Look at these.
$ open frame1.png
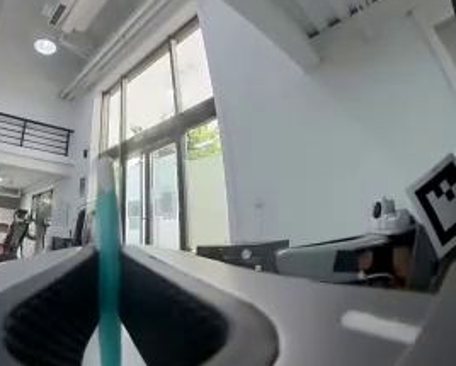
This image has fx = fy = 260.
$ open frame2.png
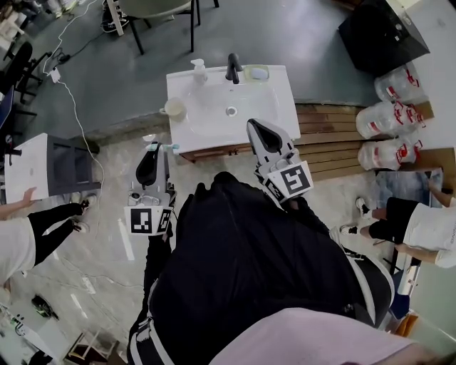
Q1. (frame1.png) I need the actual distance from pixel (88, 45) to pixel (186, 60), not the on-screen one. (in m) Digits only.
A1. 2.92

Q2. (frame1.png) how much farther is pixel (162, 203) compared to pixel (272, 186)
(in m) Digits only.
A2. 1.35

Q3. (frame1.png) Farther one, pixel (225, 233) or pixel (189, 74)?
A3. pixel (189, 74)

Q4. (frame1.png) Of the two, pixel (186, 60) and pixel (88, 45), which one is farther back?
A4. pixel (88, 45)

